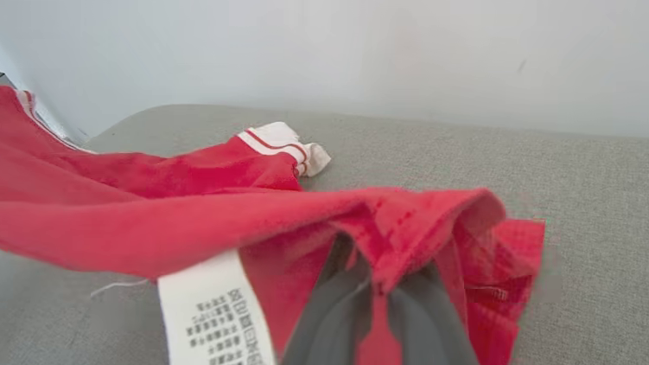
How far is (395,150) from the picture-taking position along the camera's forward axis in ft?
1.313

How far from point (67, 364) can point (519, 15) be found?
502 millimetres

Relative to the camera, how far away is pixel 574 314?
0.744 ft

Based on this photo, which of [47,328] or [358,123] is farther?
[358,123]

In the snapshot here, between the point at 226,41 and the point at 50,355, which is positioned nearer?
the point at 50,355

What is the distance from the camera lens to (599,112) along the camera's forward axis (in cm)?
44.5

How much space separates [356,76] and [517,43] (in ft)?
0.717

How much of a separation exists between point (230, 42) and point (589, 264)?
571 mm

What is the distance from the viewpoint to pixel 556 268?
251mm

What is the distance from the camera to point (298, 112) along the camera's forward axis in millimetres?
524

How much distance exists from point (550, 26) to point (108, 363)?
0.489 meters

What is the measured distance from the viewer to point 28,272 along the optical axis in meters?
0.426

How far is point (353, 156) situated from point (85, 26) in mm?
640

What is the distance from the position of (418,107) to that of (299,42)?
0.186 metres

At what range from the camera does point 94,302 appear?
36.3 cm

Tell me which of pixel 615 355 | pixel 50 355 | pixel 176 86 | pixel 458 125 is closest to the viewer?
pixel 615 355

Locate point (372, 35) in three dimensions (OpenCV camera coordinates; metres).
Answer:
(0.059, -0.185, 0.524)

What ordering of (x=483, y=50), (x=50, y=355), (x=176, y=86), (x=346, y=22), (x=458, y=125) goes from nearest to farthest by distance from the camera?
1. (x=50, y=355)
2. (x=458, y=125)
3. (x=483, y=50)
4. (x=346, y=22)
5. (x=176, y=86)

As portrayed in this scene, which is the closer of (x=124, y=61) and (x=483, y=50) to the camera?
(x=483, y=50)

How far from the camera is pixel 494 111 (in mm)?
512

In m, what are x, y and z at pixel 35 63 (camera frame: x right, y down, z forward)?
(-0.593, -0.248, 0.956)

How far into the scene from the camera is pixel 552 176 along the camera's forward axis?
31.5 centimetres

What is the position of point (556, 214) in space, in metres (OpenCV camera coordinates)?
(0.166, 0.024, 0.283)
